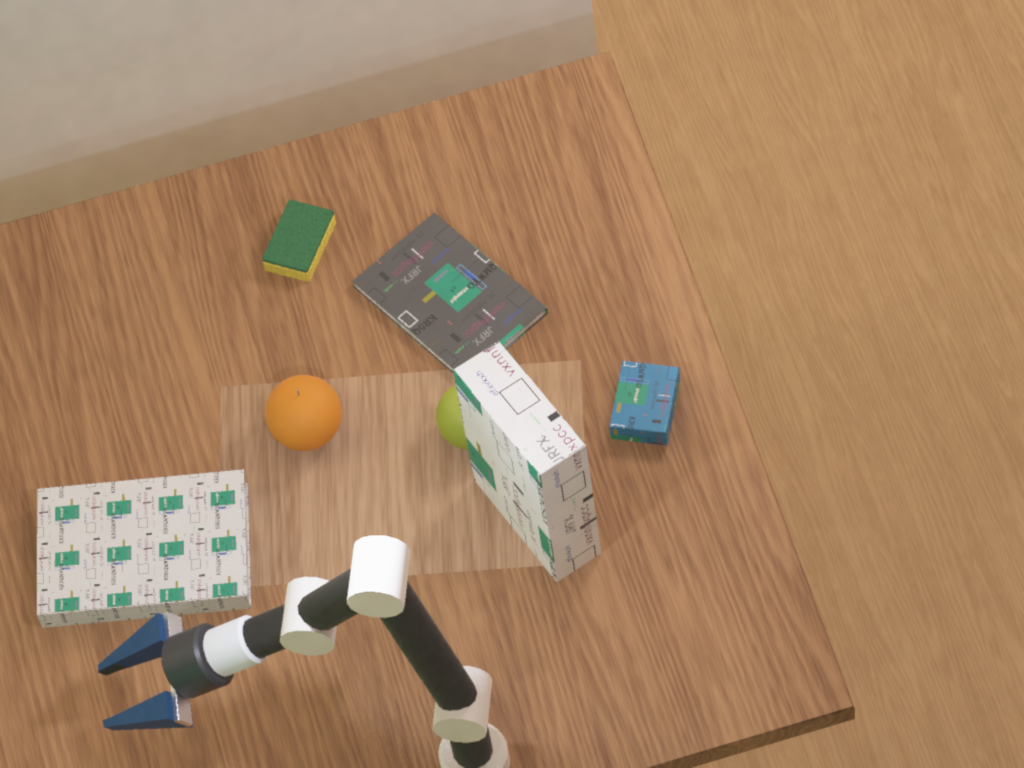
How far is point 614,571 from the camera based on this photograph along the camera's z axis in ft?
13.878

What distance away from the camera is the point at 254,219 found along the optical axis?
14.783ft

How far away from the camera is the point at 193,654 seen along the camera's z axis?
397.2 centimetres

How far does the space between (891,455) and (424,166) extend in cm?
99.8

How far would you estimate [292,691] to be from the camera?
13.746 ft

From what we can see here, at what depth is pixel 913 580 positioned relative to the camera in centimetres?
514.0

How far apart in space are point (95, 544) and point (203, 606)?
5.51 inches

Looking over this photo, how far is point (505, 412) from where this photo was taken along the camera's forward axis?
4.071m

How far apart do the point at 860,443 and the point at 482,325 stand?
3.300 feet

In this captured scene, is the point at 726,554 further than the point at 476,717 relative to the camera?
Yes

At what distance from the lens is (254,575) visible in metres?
4.266

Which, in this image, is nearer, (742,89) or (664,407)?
(664,407)

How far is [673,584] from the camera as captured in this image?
13.831 ft

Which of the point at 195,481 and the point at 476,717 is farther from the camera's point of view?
the point at 195,481

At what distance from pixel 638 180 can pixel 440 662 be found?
809mm

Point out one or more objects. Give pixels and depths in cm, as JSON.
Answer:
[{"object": "box", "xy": [644, 403], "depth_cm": 430.2}]

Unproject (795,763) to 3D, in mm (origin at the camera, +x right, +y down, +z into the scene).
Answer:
(361, 483, 5020)

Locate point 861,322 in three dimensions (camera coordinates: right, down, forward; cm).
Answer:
(47.4, -8.3, 534.9)
